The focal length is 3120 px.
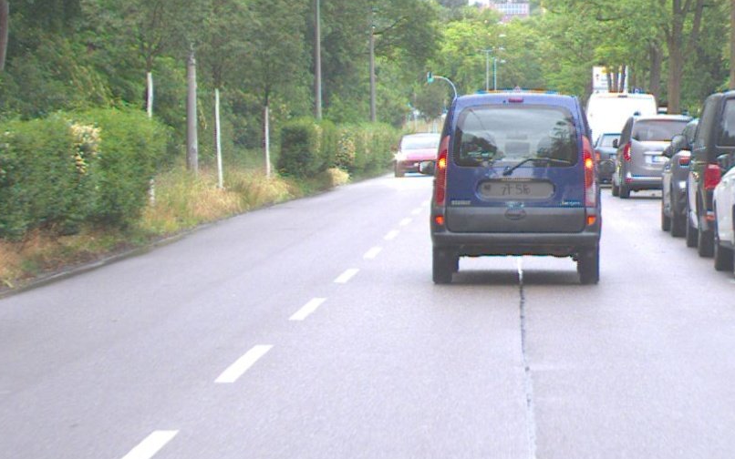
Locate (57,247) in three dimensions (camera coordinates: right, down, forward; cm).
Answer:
(-351, 20, 3574)

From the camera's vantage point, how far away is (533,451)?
14322 millimetres

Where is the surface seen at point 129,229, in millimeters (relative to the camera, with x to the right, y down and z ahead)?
(-3113, 2, 41158)

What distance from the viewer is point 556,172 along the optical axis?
28.7m

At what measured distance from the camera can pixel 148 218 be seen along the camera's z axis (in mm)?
40475

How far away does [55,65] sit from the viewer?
73.7 metres

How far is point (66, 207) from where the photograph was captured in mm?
34197

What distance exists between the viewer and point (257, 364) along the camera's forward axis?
1963 centimetres

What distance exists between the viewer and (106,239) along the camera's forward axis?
38.5 metres

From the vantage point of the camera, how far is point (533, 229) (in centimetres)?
2882

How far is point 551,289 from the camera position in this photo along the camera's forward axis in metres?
29.1
